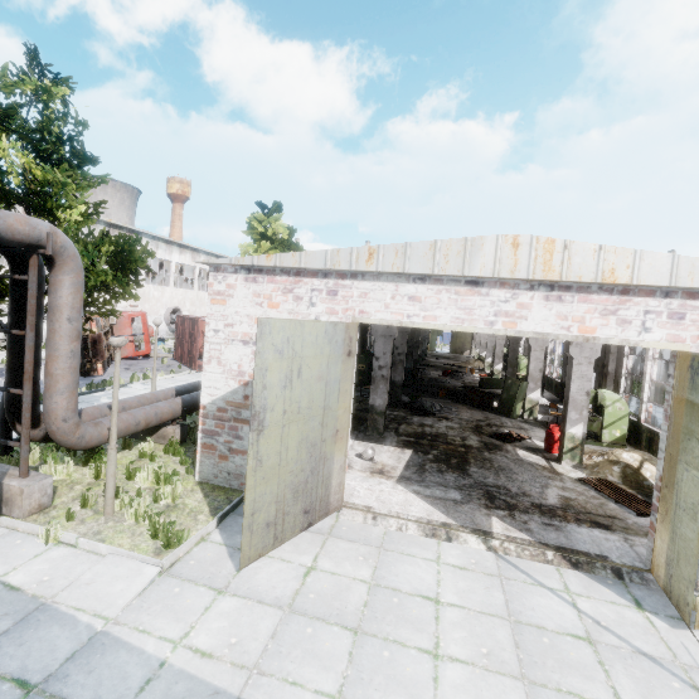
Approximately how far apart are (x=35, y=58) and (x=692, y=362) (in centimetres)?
1356

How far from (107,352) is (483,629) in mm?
22352

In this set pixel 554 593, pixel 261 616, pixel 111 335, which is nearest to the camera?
pixel 261 616

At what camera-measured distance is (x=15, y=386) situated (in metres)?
7.82

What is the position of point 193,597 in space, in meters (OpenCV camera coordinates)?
(-2.20, 3.46, 5.69)

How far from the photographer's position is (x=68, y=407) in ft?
25.5

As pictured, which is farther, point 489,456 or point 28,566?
point 489,456

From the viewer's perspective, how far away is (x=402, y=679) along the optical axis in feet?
15.8

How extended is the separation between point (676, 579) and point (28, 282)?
38.6ft

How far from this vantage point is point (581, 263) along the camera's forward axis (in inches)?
278

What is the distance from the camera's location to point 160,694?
4283 mm

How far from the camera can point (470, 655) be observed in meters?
5.29

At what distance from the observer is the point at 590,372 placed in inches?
487

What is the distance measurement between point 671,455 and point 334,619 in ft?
19.6

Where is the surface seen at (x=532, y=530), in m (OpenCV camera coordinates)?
(3.63, 3.61, 8.44)

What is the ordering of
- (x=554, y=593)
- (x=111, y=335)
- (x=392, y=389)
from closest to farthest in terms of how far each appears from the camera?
(x=554, y=593), (x=392, y=389), (x=111, y=335)

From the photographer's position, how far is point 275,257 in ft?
27.2

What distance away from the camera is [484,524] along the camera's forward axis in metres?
8.49

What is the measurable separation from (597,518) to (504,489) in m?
1.95

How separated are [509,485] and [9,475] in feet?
36.2

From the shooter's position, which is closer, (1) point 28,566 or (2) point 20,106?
(1) point 28,566

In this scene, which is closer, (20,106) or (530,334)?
(530,334)

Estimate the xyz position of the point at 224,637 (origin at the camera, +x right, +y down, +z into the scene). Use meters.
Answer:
(-1.56, 3.56, 5.09)
